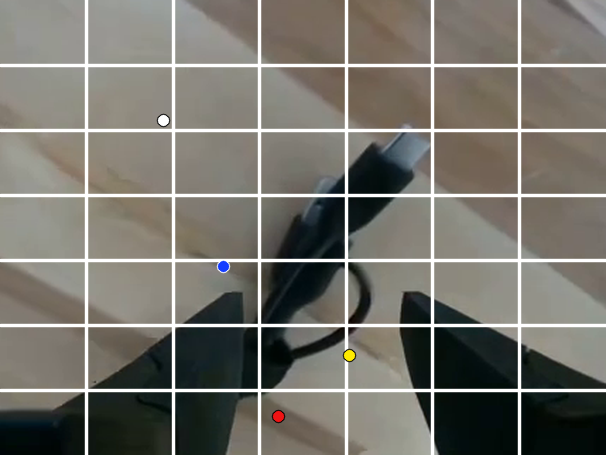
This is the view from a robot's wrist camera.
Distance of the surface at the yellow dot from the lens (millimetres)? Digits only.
163
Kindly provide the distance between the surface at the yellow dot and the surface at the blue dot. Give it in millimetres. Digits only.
56
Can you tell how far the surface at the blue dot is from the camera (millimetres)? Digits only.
146
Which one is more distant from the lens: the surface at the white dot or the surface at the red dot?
surface at the red dot
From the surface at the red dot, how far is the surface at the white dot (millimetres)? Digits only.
122
